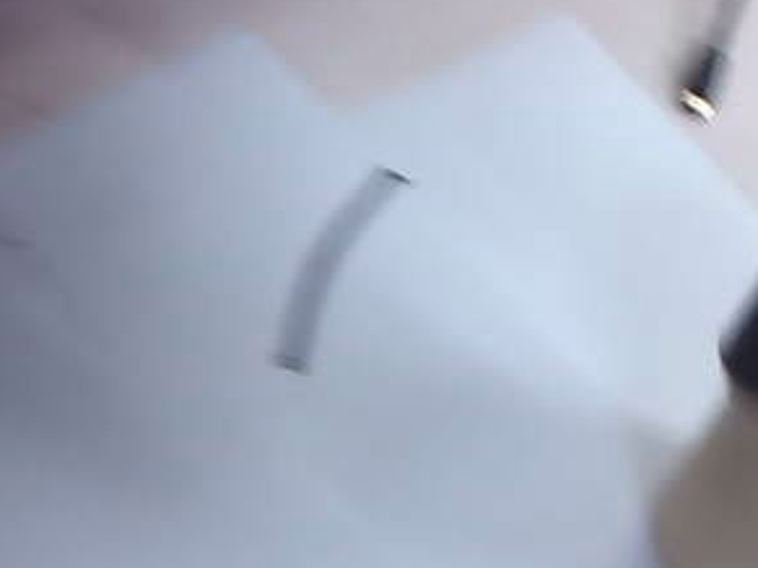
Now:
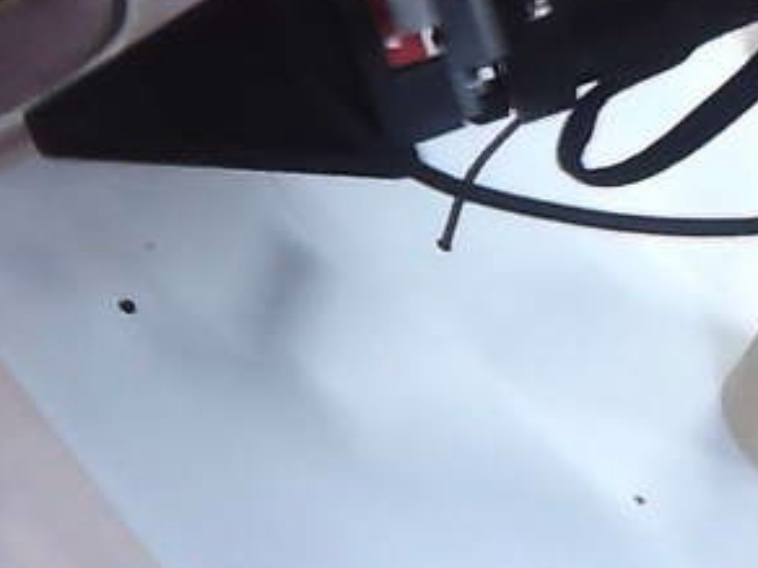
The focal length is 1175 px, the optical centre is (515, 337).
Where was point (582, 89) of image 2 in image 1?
moved
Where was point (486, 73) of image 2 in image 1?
moved
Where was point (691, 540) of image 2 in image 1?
out of view
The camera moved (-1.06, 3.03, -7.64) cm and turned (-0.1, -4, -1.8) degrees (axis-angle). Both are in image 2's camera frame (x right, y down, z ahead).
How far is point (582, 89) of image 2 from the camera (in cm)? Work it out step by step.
Same point in image 1: it moved, so can't triangulate
Depth ~ 25.9 cm
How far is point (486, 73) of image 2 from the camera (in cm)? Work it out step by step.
Same point in image 1: it moved, so can't triangulate
Depth ~ 24.6 cm
